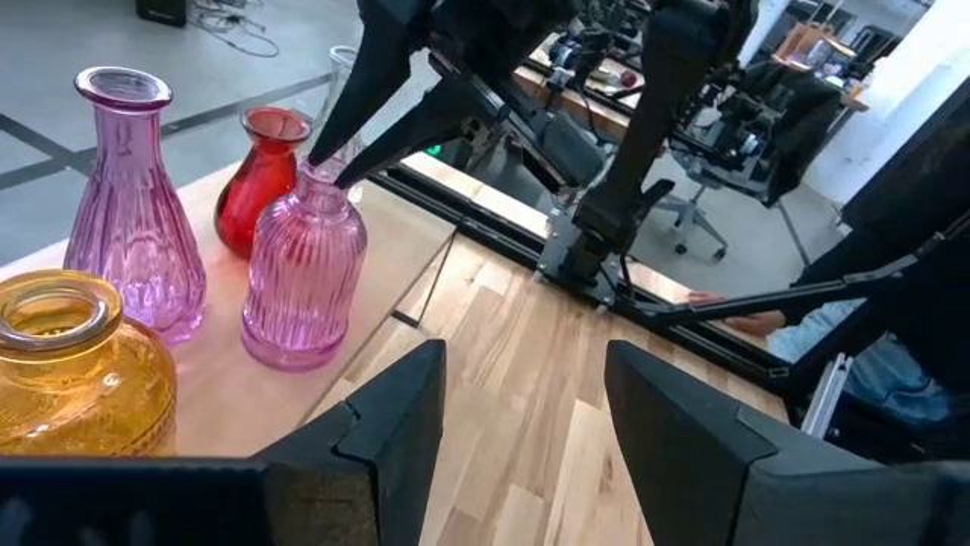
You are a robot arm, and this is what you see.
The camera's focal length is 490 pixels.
Question: From where this photo was taken, how far away is the squat pink vase seen at (x=305, y=266) in centimetres? Leave out the unit.
Answer: 26.0

Question: Move the end effector until it points at the tall fluted pink vase seen at (x=135, y=197) — how far in each direction, sideways and vertical in centimetres? Leave out the unit. Count left and up as positive.
Answer: (18.3, 1.1)

Question: Along the approach direction, how far is the tall fluted pink vase seen at (x=135, y=197) past the fingertips in centimetres? Leave out the unit.
Answer: 13.9

Question: Is the squat pink vase seen at (x=305, y=266) on the gripper's line, within 4.7 centimetres?
Answer: No

